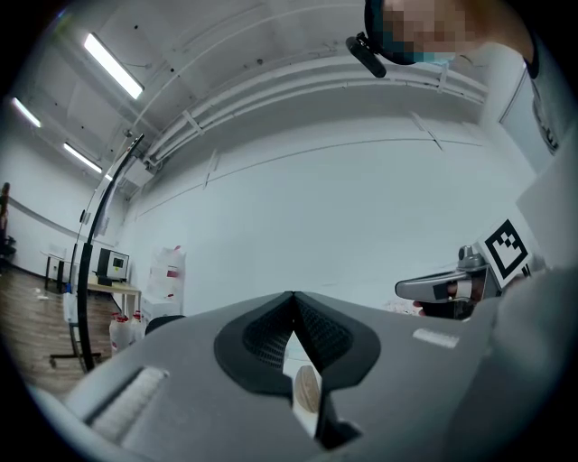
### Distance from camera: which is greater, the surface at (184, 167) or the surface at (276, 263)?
the surface at (184, 167)

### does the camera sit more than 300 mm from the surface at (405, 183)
yes

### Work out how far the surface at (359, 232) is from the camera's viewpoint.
770 mm

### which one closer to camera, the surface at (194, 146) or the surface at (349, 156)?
the surface at (349, 156)

